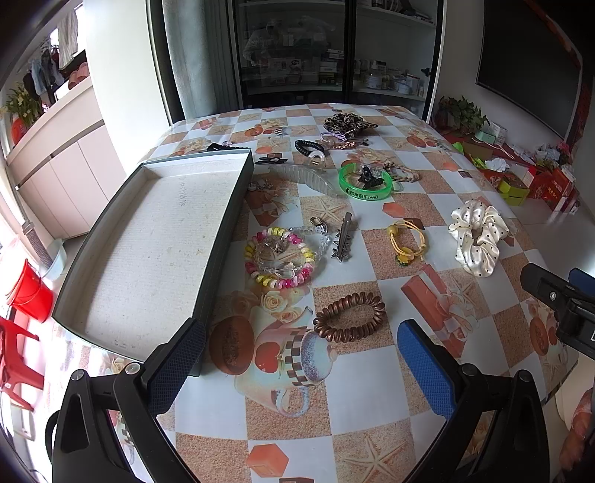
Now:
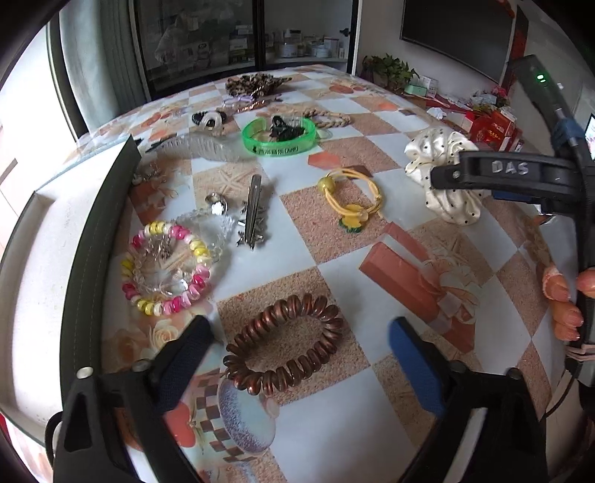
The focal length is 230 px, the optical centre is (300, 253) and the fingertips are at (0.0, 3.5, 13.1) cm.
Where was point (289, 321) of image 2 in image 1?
[356, 306]
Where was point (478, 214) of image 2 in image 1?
[491, 271]
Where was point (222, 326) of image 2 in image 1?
[314, 302]
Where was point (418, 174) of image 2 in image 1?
[456, 234]
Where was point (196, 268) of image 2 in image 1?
[304, 264]
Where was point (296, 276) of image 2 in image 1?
[363, 284]
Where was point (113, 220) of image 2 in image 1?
[236, 215]
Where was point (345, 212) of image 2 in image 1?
[400, 251]
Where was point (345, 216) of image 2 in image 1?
[399, 254]
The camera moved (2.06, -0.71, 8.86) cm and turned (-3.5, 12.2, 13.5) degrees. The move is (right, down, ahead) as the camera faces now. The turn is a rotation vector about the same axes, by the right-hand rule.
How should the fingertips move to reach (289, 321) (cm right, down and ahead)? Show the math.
In image 1: (356, 306)
Lens distortion: small
Corrected for the turn = (356, 306) rotated by (3.5, -12.2, -13.5) degrees = (315, 282)
Shift in y = 282 - 321 = -39 px
Pixels from centre = 282 - 253 = 29 px
Depth = (focal length × move down - pixels from centre × move ahead) / shift = (230 × (-0.71) - 29 × 8.86) / (-39) = (-163.3 - 256.94) / (-39) = -420.24 / (-39) = 10.8 cm
Right of the camera = (x - centre x) × depth / focal length = (289 - 300) × 10.8 / 230 = -0.5 cm
Down from the camera = (y - centre y) × depth / focal length = (321 - 253) × 10.8 / 230 = 3.2 cm
Offset = (right, down, depth) - fingertips = (-0.5, 3.2, 10.8) - (0.0, 3.5, 13.1) = (-0.5, -0.3, -2.3) cm
Would the fingertips close on that exact spot? yes
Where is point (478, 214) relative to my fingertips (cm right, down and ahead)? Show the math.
In image 1: (491, 271)
Lens distortion: too large to triangulate
Depth by eye ≈ 15.0 cm
Right of the camera ≈ 15.2 cm
Down from the camera ≈ -3.3 cm
Offset = (right, down, depth) - fingertips = (15.2, -3.3, 15.0) - (0.0, 3.5, 13.1) = (15.2, -6.8, 1.9) cm
Would the fingertips close on that exact spot? no
